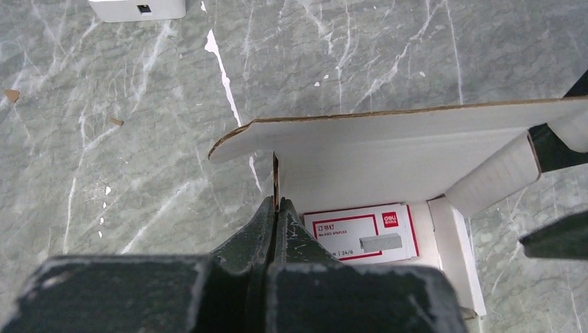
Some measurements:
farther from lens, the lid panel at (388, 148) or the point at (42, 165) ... point at (42, 165)
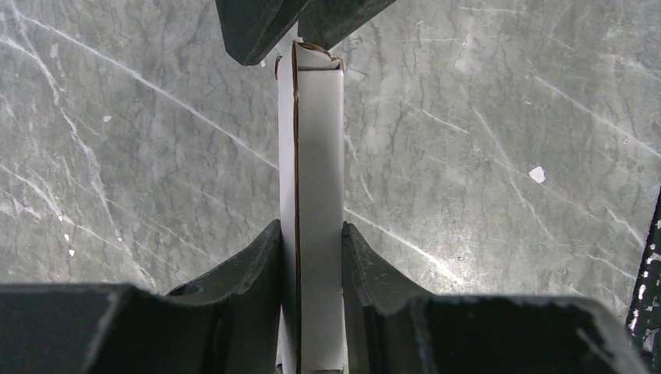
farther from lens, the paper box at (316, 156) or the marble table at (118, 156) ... marble table
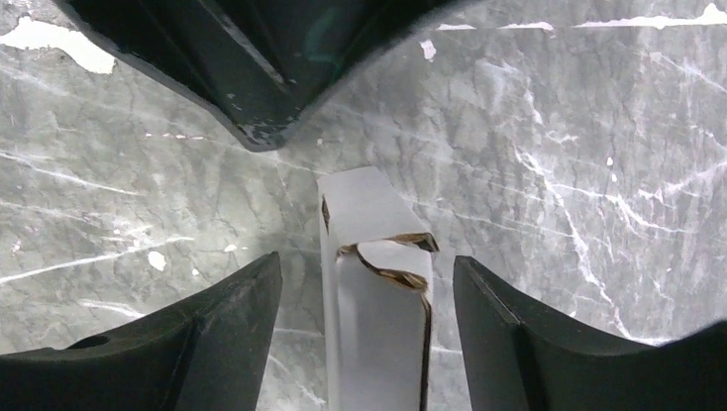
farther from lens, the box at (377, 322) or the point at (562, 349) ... box at (377, 322)
